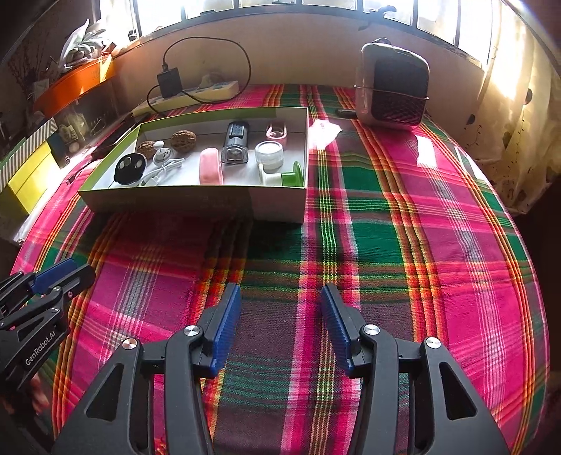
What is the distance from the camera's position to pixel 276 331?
11.5cm

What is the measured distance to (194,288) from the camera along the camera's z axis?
5.18 inches

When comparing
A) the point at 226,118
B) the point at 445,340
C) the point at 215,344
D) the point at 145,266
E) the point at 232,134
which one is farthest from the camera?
the point at 226,118

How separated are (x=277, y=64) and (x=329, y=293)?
0.52 m

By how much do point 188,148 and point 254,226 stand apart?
0.14 meters

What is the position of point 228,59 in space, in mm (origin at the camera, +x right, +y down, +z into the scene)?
(-122, -421, 379)

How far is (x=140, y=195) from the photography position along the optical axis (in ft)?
0.49

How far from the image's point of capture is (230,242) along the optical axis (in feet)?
0.50

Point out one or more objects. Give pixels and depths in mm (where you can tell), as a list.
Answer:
- small white jar (269,154): 188 mm
- small heater (393,91): 212 mm
- shallow green-sided box (196,203): 153 mm
- white cable (165,170)
- pink case (210,170): 169 mm

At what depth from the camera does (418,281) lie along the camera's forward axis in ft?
0.42

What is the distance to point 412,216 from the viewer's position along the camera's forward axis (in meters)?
0.16

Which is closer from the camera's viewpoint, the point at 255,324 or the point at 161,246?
the point at 255,324

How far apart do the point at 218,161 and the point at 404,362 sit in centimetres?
19.1

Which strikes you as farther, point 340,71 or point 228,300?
point 340,71

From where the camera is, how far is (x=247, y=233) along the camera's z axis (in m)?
0.16

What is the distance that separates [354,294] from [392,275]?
3.2 cm

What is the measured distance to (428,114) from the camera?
0.36 m

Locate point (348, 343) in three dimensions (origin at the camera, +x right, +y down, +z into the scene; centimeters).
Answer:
(2.5, 4.0, 6.9)
